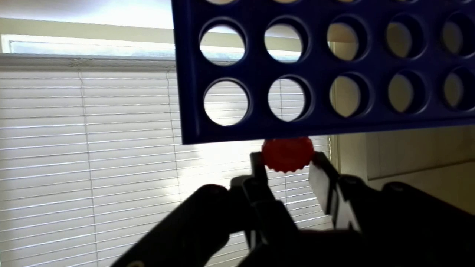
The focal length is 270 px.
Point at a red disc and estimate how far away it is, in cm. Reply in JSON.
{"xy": [288, 153], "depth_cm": 15.7}
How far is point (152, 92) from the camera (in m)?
0.691
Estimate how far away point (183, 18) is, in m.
0.142
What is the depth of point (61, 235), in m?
0.615
